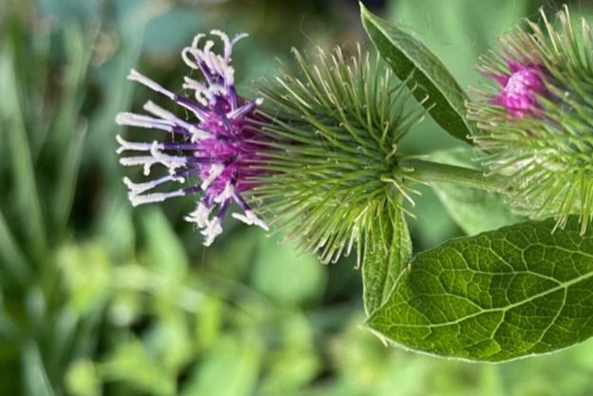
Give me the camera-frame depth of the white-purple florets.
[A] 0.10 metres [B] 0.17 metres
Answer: [B]
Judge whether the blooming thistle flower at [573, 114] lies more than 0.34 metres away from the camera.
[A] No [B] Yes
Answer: [A]
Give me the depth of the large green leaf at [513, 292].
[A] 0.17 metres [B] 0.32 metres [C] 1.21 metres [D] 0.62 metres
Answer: [A]
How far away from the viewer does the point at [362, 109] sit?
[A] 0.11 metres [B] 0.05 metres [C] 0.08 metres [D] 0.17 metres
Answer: [D]
